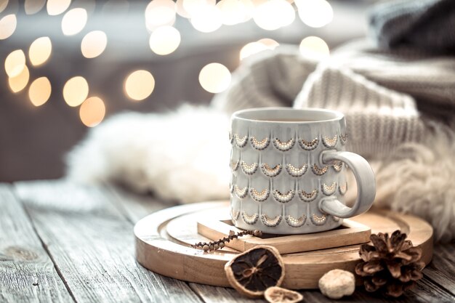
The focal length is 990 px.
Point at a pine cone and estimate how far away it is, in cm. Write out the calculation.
Location: (389, 264)
Edge pixels: (355, 268), (422, 261)
Span in the image = √((422 - 355)² + (268 - 261)²) = 67 px
Real span ≈ 4.9 cm
Distance = focal length × real span / span in the image = 990 × 4.9 / 67 = 72.4 cm
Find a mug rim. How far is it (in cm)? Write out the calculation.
Location: (284, 110)
Edge pixels: (232, 114), (344, 115)
Span in the image = √((344 - 232)² + (115 - 114)²) = 112 px
Real span ≈ 8.9 cm
Distance = focal length × real span / span in the image = 990 × 8.9 / 112 = 78.7 cm
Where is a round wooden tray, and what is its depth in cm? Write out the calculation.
Location: (208, 267)
Edge pixels: (137, 248), (431, 243)
Span in the image = √((431 - 137)² + (248 - 243)²) = 294 px
Real span ≈ 22.7 cm
Distance = focal length × real span / span in the image = 990 × 22.7 / 294 = 76.4 cm
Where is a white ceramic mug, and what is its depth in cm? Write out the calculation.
Location: (293, 171)
Edge pixels: (232, 148), (373, 199)
Span in the image = √((373 - 232)² + (199 - 148)²) = 150 px
Real span ≈ 11.5 cm
Distance = focal length × real span / span in the image = 990 × 11.5 / 150 = 75.9 cm
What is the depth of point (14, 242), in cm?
85.6
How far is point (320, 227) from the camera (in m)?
0.764
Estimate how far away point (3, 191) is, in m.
1.044
